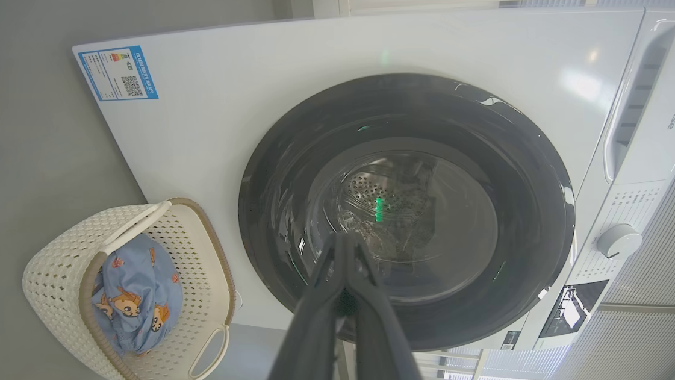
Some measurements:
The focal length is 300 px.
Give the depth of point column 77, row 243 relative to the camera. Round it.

Judging by eye, point column 77, row 243 is 37 cm from the camera.

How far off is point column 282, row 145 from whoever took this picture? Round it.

The range from the camera to point column 282, row 145 is 37 cm.

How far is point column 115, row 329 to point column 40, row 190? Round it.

The distance separating point column 115, row 329 and point column 40, row 190 is roughly 21 cm.

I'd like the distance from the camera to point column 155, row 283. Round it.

In this image, the depth of point column 155, row 283 is roughly 46 cm.

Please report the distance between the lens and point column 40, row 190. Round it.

From the lens, point column 40, row 190 is about 38 cm away.

